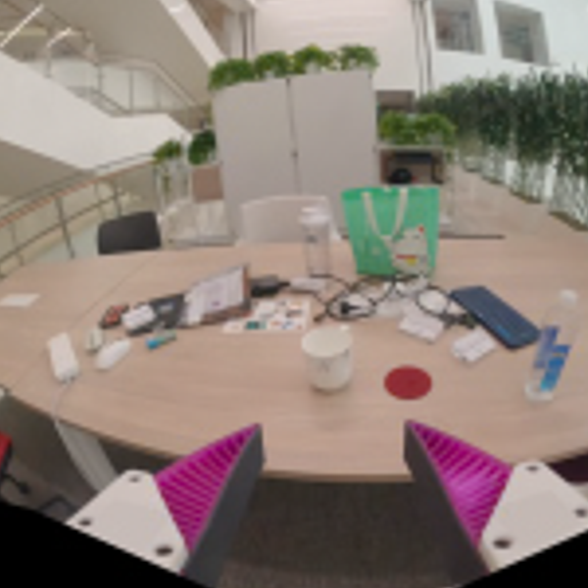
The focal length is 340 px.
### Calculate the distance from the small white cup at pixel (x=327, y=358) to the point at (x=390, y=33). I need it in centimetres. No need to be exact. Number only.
823

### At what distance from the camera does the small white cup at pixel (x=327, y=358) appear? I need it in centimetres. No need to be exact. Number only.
56

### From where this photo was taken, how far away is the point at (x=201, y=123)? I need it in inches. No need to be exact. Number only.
268

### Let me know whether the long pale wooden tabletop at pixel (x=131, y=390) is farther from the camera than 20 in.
yes

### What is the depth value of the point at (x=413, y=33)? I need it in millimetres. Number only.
5642

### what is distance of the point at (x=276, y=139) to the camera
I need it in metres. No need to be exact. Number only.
3.02

